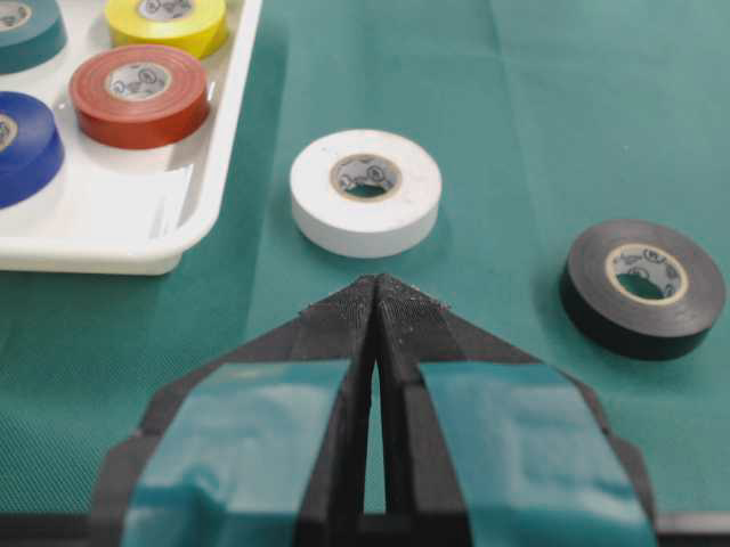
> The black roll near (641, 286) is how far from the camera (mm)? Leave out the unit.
310
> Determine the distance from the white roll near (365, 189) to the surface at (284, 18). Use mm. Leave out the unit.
156
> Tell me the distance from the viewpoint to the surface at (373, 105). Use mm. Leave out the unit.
390
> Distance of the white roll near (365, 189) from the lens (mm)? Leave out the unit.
344
